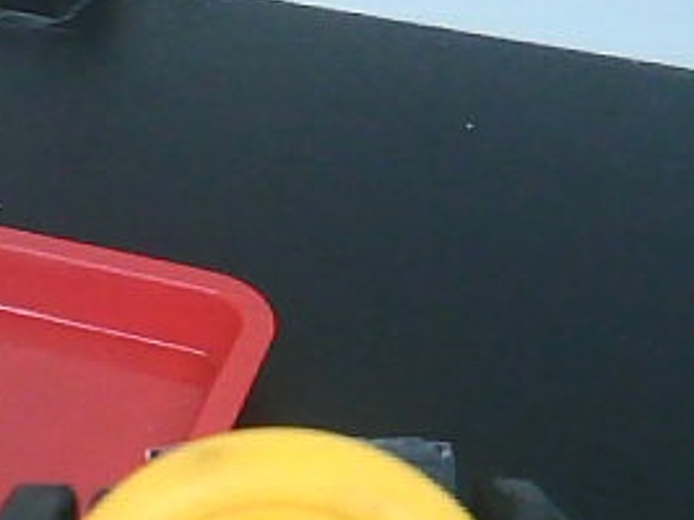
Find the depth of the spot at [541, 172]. ~72.9 cm
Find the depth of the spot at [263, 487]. ~9.4 cm
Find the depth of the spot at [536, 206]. ~70.1 cm
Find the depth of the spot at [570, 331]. ~61.5 cm
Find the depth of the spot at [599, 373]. ~59.0 cm
